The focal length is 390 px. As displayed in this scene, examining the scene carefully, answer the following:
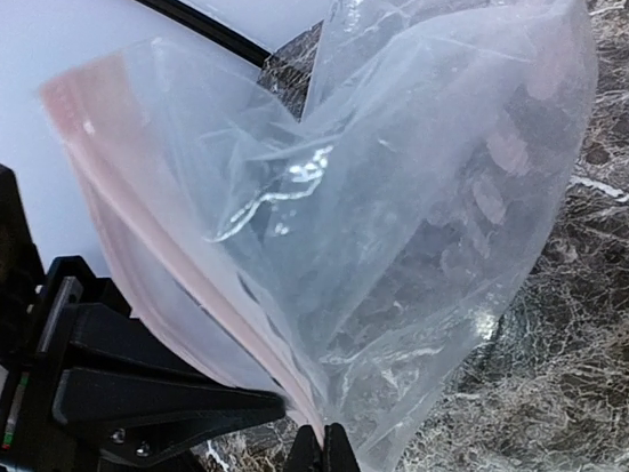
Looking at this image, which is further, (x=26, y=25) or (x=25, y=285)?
(x=26, y=25)

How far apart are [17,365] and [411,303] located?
0.214m

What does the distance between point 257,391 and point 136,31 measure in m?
0.751

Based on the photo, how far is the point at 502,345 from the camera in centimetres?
21.7

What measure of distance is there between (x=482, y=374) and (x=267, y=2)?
677mm

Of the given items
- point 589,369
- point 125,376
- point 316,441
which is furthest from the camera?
point 589,369

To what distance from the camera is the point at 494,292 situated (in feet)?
0.752

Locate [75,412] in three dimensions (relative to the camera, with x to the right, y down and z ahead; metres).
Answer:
(-0.078, 0.057, 0.102)

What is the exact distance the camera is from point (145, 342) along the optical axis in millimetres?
127

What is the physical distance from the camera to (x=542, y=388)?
187 mm

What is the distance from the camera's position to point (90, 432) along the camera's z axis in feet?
0.353

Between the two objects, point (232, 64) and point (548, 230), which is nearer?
point (548, 230)

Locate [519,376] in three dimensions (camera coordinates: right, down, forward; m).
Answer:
(0.122, 0.083, 0.201)

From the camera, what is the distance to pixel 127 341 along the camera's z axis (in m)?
0.125

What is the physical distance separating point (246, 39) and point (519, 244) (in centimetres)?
71.9

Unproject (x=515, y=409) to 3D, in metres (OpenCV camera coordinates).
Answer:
(0.119, 0.102, 0.195)

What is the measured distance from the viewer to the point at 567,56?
0.225 m

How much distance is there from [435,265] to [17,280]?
8.74 inches

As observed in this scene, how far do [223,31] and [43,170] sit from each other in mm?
442

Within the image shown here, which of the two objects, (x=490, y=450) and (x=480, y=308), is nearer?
(x=490, y=450)

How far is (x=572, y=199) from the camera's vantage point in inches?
8.18

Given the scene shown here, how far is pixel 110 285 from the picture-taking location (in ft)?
0.533

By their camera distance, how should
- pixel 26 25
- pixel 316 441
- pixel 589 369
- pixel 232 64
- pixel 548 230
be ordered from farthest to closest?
pixel 232 64
pixel 26 25
pixel 548 230
pixel 589 369
pixel 316 441
